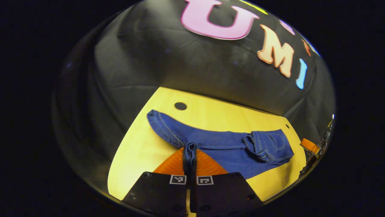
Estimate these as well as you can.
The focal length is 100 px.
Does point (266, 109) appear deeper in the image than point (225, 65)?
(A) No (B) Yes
B
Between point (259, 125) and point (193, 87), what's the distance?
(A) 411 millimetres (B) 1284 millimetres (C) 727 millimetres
A
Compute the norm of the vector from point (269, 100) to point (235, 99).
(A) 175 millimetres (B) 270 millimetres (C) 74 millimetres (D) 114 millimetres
B
